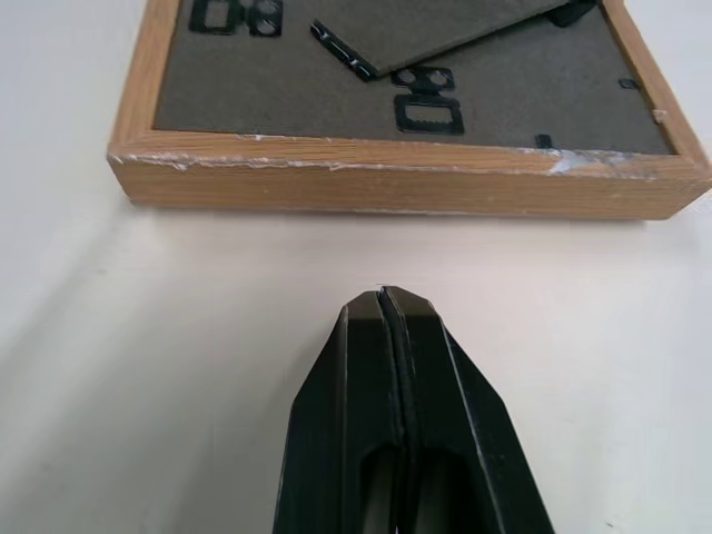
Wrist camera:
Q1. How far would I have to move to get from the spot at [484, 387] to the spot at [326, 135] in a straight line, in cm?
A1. 7.0 centimeters

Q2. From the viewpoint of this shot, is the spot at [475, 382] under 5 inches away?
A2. yes

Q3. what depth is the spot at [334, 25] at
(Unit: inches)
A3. 5.0 inches

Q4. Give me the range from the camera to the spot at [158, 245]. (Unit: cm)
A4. 11.3 centimeters

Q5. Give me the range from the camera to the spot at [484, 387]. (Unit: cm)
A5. 6.7 centimeters

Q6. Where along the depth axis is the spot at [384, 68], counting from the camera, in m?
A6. 0.120 meters

